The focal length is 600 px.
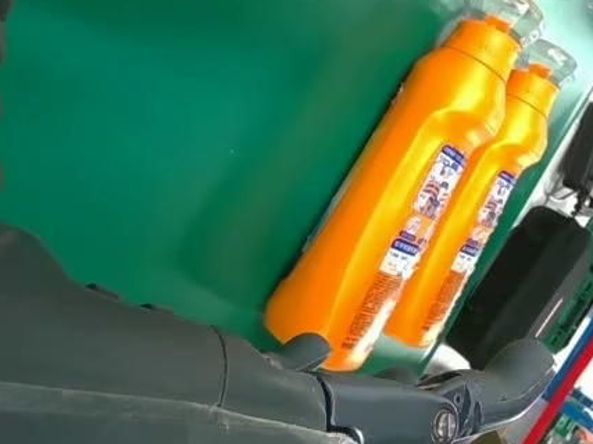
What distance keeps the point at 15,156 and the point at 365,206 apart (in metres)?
0.209

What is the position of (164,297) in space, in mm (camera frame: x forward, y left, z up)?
(374, 76, -45)

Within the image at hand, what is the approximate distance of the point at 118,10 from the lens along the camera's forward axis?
10.32 inches

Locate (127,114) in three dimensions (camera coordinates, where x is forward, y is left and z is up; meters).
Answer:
(0.291, 0.075, 0.049)

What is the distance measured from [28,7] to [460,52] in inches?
10.35

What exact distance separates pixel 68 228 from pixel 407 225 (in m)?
0.210

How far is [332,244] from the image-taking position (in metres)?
0.410

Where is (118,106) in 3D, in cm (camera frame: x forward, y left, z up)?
(28.6, 7.7, 5.2)

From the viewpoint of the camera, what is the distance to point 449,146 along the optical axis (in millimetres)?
401

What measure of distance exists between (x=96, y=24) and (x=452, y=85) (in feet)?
0.738

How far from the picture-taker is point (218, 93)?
1.057 feet

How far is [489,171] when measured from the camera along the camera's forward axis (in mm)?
493

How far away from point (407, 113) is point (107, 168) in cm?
19.5

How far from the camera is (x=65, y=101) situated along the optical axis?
0.881ft

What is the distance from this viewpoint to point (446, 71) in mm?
392

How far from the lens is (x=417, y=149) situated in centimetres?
39.4

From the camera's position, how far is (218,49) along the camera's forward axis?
1.009ft

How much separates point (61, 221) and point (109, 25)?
3.65 inches
